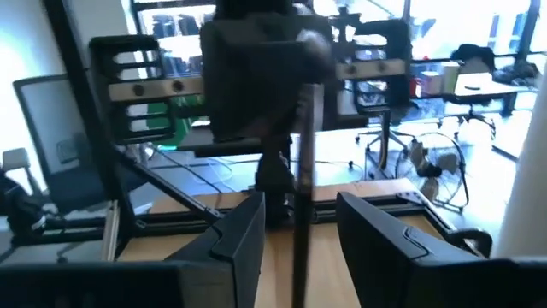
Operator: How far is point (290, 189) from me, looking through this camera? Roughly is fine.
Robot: approximately 25 inches
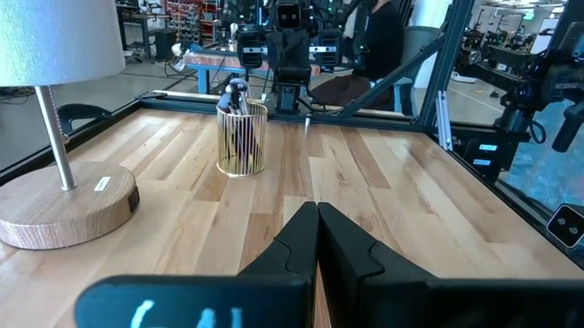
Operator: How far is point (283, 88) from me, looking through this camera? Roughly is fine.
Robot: approximately 28 inches
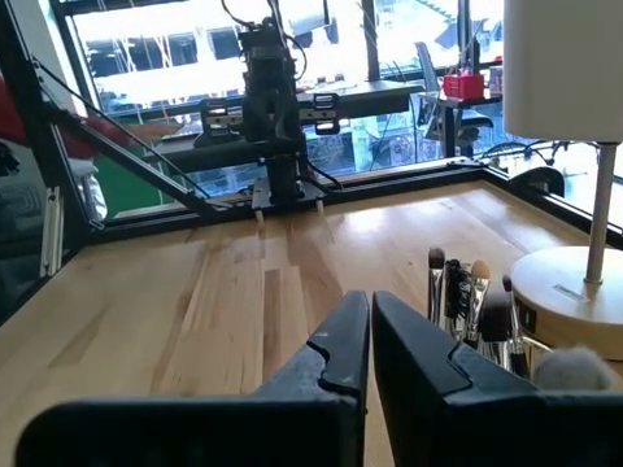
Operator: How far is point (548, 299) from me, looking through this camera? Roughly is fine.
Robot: approximately 13 inches
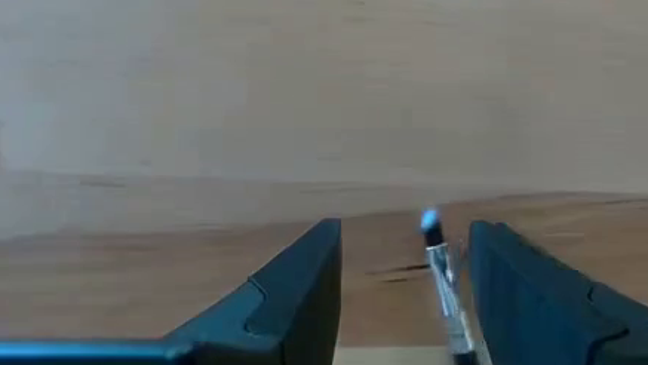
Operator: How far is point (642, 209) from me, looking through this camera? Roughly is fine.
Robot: approximately 5 inches
